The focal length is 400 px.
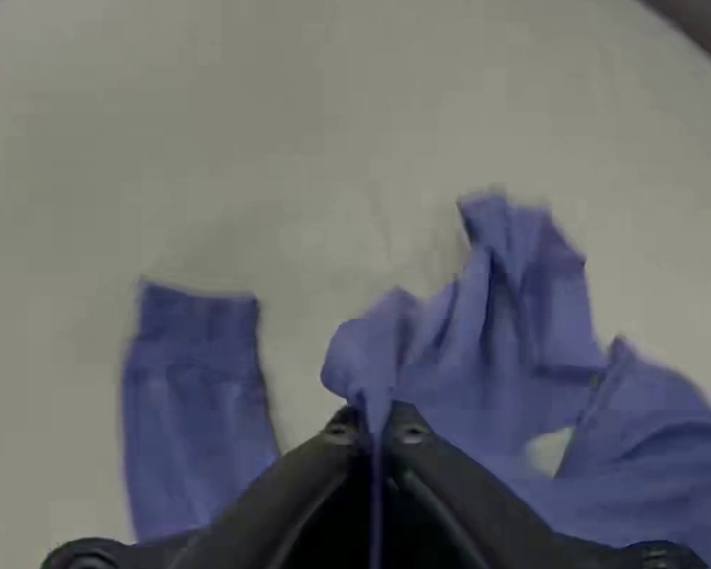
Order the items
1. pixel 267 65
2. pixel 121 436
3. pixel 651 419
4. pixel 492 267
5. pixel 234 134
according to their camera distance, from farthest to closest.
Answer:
1. pixel 267 65
2. pixel 234 134
3. pixel 492 267
4. pixel 121 436
5. pixel 651 419

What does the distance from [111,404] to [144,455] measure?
0.135 feet

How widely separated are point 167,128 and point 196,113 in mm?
34

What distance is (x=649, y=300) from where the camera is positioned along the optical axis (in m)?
0.29

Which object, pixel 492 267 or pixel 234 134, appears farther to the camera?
pixel 234 134

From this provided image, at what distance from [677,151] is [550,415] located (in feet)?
1.37

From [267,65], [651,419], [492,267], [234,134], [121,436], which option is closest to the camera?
[651,419]

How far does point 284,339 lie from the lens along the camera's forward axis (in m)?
0.26

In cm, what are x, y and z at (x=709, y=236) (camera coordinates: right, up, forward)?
(39.2, 3.9, 33.5)

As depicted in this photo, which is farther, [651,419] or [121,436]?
[121,436]

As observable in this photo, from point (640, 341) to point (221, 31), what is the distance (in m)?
0.58

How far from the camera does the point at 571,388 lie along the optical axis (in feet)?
0.83

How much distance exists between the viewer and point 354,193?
325 millimetres

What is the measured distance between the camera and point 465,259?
0.30m

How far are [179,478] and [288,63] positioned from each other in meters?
0.42

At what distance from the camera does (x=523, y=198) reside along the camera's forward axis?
13.21 inches

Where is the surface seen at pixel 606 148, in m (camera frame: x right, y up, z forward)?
(0.284, 0.146, 0.382)

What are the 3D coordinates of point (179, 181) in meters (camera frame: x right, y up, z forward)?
(-0.152, 0.085, 0.320)

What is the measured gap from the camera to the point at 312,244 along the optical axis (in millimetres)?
300

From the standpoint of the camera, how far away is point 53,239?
0.28 m

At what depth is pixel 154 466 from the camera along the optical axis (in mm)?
215

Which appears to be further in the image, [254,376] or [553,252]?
[553,252]

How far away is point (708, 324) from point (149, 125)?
1.884 ft
